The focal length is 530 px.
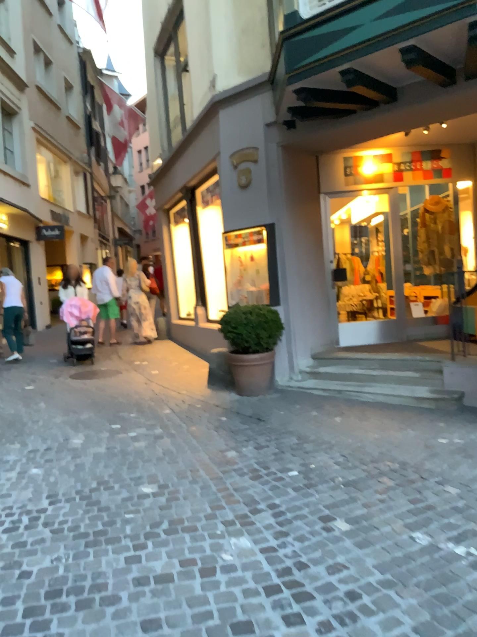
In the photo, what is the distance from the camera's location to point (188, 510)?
121 inches

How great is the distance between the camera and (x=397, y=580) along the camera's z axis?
2.29 meters

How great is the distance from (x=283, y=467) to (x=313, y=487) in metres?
0.39

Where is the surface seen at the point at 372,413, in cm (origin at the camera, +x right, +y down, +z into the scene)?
(127, 95, 500)

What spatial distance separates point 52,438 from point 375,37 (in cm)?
423

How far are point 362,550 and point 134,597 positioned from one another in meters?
1.07

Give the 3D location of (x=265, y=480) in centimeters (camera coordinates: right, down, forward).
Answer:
(18, 109, 345)

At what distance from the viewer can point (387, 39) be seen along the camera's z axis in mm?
4211

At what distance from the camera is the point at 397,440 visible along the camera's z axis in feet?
13.5

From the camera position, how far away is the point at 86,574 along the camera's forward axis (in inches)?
96.3

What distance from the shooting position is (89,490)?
3404mm

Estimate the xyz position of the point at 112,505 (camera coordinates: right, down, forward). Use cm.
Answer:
(-75, 115, 317)

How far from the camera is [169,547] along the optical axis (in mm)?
2650

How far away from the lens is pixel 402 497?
3094 millimetres

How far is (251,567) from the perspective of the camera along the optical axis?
244cm
